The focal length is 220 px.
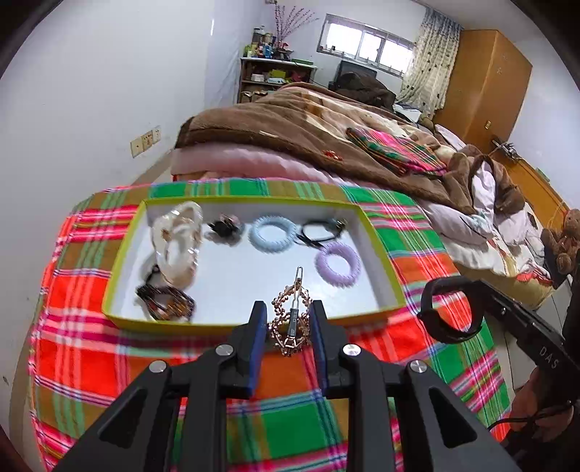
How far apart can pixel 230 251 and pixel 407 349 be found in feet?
0.714

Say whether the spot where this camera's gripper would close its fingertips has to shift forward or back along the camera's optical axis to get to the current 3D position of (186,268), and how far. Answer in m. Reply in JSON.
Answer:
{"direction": "forward", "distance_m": 0.048}

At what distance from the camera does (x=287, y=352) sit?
0.117m

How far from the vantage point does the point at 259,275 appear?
223 millimetres

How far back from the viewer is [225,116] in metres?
0.449

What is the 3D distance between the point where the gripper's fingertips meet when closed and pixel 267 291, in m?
0.085

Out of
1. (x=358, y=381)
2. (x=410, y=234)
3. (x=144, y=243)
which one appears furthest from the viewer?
(x=410, y=234)

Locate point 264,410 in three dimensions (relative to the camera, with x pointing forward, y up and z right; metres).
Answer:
(0.142, -0.125, -0.017)

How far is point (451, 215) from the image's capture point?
0.493 metres

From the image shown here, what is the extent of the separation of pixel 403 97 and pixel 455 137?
899 millimetres

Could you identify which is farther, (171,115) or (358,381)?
(171,115)

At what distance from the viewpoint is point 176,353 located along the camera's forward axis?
0.156 metres

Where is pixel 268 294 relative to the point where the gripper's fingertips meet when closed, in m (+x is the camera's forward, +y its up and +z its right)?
(0.080, -0.008, -0.017)

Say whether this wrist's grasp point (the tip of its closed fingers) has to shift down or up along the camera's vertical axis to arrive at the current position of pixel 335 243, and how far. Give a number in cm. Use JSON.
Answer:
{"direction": "up", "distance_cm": 4.3}

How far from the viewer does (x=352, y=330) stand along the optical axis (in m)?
0.201

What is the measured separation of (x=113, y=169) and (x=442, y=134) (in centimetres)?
226.6

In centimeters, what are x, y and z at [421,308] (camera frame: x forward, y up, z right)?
(13.0, -4.0, 9.4)

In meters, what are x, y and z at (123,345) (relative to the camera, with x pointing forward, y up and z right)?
(0.145, -0.084, -0.144)

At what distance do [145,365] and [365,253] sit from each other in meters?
0.263

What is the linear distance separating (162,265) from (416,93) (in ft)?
9.204

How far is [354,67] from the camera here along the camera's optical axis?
5.600ft

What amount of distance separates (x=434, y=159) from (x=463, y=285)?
2.835 ft

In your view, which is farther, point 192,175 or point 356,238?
point 192,175

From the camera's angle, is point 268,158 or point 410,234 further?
point 268,158

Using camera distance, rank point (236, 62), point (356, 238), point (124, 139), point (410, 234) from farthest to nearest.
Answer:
point (236, 62) → point (124, 139) → point (410, 234) → point (356, 238)

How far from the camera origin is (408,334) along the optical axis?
203 millimetres

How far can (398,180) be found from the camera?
0.507m
